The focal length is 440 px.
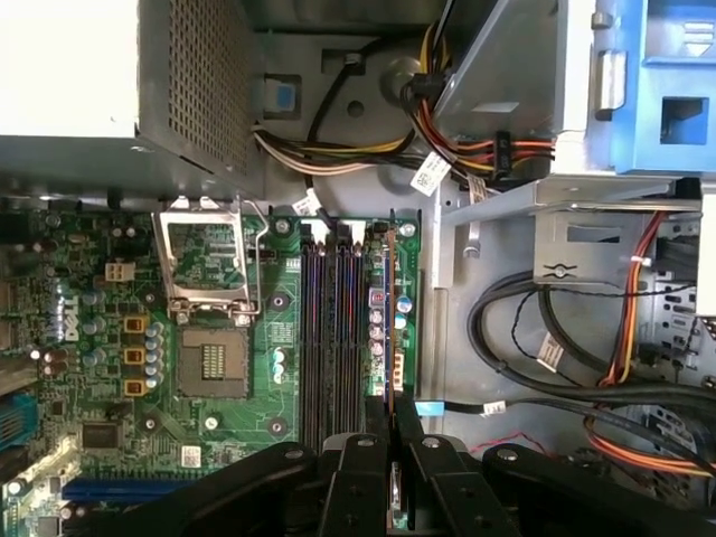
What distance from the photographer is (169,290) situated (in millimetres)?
245

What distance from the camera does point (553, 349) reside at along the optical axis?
0.865 ft

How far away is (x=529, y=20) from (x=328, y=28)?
16.1cm

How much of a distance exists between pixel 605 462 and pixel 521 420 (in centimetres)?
4.9

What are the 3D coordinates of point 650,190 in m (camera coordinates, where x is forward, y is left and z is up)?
(0.124, -0.082, 0.023)

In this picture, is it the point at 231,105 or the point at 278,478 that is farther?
the point at 231,105

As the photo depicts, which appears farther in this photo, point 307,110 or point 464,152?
point 307,110

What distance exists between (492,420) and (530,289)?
8.7cm

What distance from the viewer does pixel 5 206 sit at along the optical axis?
0.780 ft

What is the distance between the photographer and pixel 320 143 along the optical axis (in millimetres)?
248

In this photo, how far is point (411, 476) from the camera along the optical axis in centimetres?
11.3

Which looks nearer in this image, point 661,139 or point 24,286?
point 661,139

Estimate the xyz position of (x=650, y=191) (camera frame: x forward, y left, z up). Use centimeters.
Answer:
(12.5, -8.3, 2.3)

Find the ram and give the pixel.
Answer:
(393,314)

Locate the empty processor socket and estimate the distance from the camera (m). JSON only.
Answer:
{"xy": [213, 358], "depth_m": 0.256}

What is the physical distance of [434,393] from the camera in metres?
0.275

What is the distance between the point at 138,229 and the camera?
9.91 inches

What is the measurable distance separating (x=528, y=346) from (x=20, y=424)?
300mm

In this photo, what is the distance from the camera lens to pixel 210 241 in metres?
0.254
